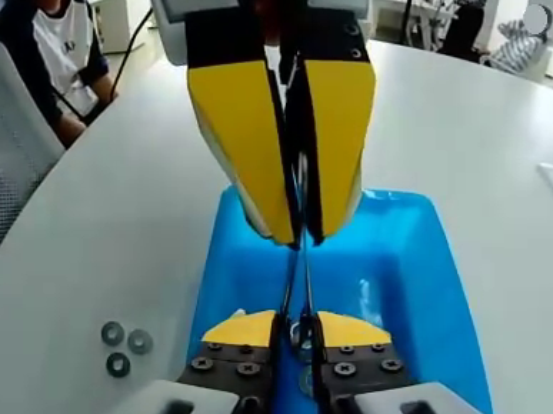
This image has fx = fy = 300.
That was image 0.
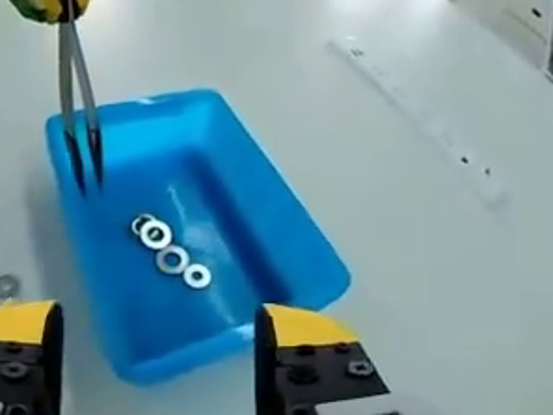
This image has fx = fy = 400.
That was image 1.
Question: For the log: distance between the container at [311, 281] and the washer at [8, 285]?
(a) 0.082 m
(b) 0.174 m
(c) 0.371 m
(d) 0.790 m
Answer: (b)

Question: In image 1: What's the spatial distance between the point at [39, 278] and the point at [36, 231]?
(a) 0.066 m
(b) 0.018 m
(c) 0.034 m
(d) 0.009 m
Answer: (c)

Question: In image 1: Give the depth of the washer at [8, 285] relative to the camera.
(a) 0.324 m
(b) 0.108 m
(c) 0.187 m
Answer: (c)

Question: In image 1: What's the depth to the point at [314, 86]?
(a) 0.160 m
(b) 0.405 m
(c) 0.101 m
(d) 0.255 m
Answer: (b)

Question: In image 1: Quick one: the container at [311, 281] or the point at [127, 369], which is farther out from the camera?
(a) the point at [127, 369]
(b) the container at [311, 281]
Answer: (b)

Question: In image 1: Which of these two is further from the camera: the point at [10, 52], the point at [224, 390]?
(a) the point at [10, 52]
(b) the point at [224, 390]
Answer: (a)

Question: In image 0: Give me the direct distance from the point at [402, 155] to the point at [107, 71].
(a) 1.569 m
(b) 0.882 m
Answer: (b)

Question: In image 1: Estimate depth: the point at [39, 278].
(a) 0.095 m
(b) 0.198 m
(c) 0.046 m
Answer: (b)

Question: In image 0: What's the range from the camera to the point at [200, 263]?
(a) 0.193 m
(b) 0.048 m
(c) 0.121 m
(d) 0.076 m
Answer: (a)

